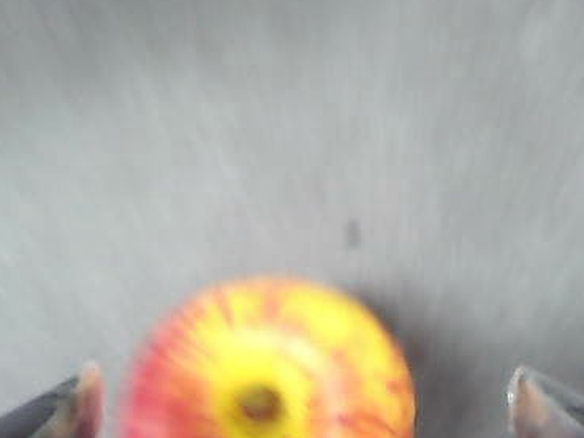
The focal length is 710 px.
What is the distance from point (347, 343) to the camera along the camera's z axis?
160mm

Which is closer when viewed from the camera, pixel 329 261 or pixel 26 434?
pixel 26 434

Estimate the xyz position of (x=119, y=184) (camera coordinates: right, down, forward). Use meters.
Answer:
(-0.056, -0.011, 0.236)

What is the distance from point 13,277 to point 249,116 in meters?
0.092

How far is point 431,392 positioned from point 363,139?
0.279ft

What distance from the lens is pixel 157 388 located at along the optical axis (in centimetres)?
15.7

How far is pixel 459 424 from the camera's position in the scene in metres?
0.207

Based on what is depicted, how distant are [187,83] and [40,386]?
4.31 inches

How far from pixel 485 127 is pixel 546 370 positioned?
81 mm

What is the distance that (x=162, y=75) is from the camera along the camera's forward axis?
24.8 cm

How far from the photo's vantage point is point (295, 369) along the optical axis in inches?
6.13

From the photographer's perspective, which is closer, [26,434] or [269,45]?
[26,434]

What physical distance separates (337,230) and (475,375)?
2.43 inches

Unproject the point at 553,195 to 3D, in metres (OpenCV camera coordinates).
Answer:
(0.084, -0.008, 0.230)

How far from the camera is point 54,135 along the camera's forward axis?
0.242m

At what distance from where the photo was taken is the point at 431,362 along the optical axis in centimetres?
21.4

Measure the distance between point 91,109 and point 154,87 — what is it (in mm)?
22

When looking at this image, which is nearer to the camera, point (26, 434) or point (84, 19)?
point (26, 434)

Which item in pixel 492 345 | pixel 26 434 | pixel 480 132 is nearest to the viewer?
pixel 26 434

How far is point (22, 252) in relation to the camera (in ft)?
0.752

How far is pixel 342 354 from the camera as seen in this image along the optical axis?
15.8 centimetres

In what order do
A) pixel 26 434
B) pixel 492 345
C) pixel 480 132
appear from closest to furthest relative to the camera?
pixel 26 434
pixel 492 345
pixel 480 132

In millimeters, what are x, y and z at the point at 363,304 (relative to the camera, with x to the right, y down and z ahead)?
(22, 27, 220)
